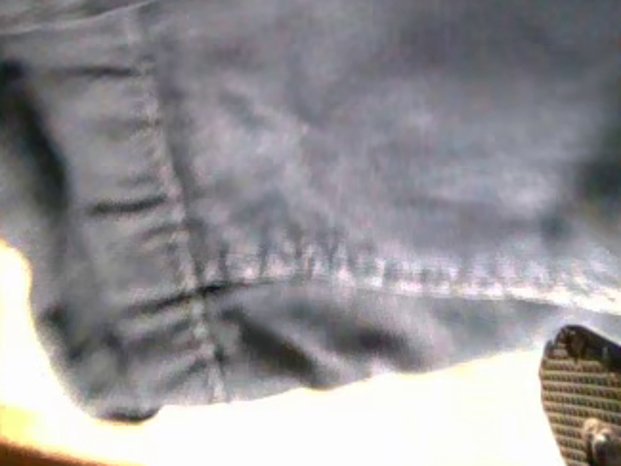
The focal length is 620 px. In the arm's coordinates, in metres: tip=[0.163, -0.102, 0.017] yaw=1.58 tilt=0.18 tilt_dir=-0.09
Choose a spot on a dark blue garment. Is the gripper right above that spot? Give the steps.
Dark blue garment: pixel (402, 48)
Going straight down, the gripper lands at: (252, 238)
Gap right in the picture ≈ 0.022 m
Gap up in the picture ≈ 0.040 m
Picture right, in the arm's axes = (cos(yaw), sin(yaw)) = (cos(1.58), sin(1.58)) = (-0.009, 1.000)
Picture up, in the arm's axes = (-sin(yaw), cos(yaw)) = (-1.000, -0.009)
Move = gap right × picture right + gap up × picture up = 0.022 × (-0.009, 1.000) + 0.040 × (-1.000, -0.009) = (-0.040, 0.022) m
Goal = tip + move = (0.163, -0.102) + (-0.040, 0.022) = (0.123, -0.080) m
Distance to move = √((-0.040)² + 0.022²) = 0.046 m
Lined up (within 0.02 m)? 0.046 ≥ 0.02, so no
